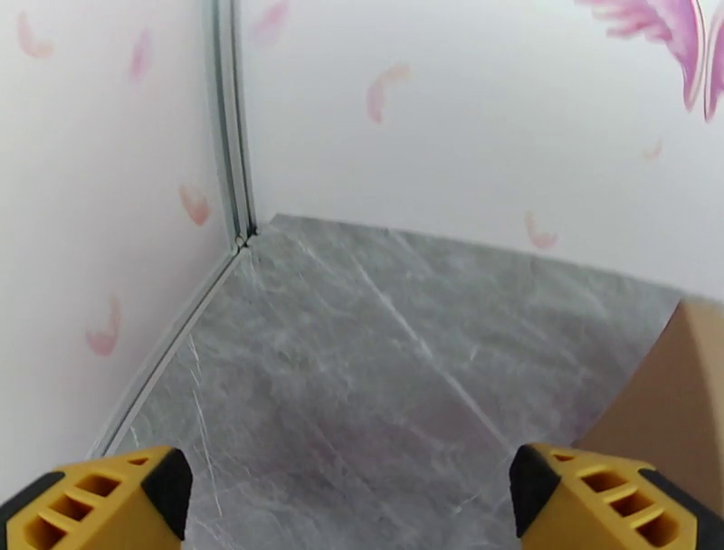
How long would a straight line from the surface at (102, 53) to the surface at (204, 142) be in cm?
Answer: 19.2
distance camera the surface at (242, 267)
Report lengths in cm.
Answer: 42.6
In terms of distance from the camera, does the surface at (102, 53) exceed the surface at (221, 79)?
Answer: no
Not the pixel distance, the real one: how far is the surface at (95, 232) from the surface at (242, 267) in cm?
Answer: 18.4
What's the difference between how far the surface at (204, 142) is and how far the surface at (95, 232) is from the camera in cm?
Answer: 13.2
